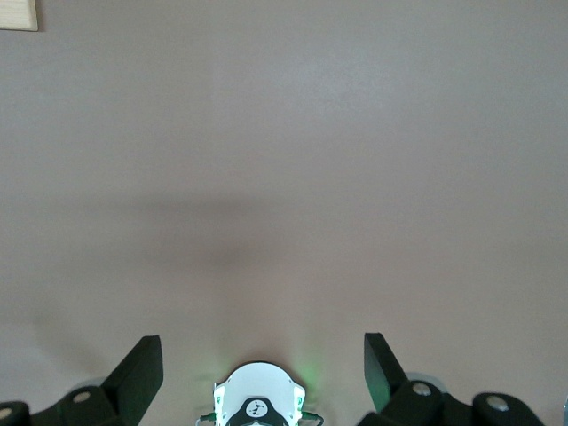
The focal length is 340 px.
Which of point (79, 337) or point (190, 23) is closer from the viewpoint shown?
point (190, 23)

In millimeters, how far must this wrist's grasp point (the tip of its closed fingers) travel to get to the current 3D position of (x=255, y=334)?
563

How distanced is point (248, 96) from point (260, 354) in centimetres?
50.5

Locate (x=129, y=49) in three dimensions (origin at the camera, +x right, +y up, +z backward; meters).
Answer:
(-0.258, 0.272, -0.560)

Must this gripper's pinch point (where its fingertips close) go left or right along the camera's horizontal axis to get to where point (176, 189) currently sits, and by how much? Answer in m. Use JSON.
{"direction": "left", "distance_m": 0.187}

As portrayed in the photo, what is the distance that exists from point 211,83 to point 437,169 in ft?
1.393

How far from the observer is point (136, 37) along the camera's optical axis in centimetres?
55.5

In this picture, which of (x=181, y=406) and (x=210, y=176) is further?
(x=181, y=406)

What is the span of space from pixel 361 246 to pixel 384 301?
0.419 ft

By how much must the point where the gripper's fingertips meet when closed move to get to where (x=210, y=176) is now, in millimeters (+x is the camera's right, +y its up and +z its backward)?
(-124, 128, -450)

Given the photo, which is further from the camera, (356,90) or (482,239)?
(482,239)

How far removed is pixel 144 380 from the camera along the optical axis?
0.431 feet

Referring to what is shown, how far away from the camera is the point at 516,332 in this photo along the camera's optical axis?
704mm

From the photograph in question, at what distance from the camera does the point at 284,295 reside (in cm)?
67.4

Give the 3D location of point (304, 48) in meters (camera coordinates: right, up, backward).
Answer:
(0.031, 0.274, -0.565)

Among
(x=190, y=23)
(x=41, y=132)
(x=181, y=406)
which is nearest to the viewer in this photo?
(x=190, y=23)

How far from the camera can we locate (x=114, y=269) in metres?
0.654

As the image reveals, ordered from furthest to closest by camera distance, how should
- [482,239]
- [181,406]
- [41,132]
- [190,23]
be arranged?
[181,406]
[482,239]
[41,132]
[190,23]

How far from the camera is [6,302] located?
26.22 inches

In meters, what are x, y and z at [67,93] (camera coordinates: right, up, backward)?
(-0.370, 0.204, -0.574)

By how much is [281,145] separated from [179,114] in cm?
18.2

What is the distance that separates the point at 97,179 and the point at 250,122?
29.4 centimetres

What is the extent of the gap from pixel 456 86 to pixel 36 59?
2.309 ft

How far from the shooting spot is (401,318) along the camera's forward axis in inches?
27.22

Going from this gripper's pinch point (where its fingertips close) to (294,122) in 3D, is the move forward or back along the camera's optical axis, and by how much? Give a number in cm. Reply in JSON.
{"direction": "forward", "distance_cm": 43.0}

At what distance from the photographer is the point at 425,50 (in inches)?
22.39

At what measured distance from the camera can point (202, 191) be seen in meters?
0.620
